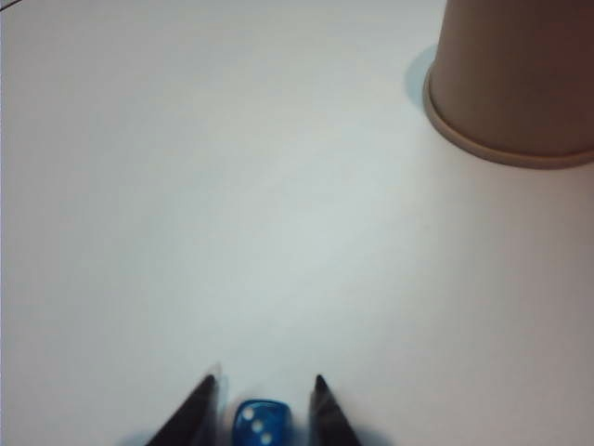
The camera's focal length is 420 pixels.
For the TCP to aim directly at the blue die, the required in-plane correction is 1 millimetre to the left and 8 millimetres down.
